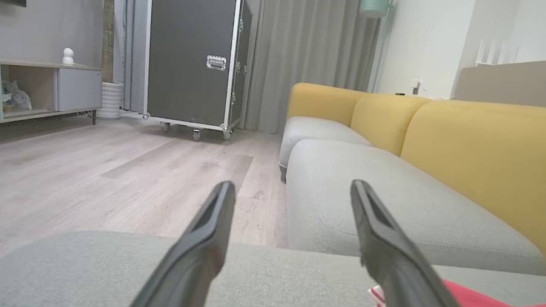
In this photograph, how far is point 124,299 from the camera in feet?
0.96

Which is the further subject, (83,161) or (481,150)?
(83,161)

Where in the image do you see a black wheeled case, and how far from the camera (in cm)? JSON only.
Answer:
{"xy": [193, 51], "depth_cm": 247.2}

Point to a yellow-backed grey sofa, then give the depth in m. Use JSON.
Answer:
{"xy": [509, 165], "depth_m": 0.839}

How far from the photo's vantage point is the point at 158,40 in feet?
8.07

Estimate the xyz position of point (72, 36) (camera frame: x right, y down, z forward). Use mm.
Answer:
(-1783, -1046, 2726)

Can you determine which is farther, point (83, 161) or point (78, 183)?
point (83, 161)

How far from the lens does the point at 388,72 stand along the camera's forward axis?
2.95m

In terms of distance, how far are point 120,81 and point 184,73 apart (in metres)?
1.34

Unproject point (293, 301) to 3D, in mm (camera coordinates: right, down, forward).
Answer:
(22, 160, 309)

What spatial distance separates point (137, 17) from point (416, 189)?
3590mm

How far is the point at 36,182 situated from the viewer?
136.8cm

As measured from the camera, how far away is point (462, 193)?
102.3 cm

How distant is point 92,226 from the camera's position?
1084mm

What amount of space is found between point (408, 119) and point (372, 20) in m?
2.32

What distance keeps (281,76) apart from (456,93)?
218.1 cm

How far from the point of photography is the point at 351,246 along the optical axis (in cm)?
58.8

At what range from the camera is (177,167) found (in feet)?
6.16
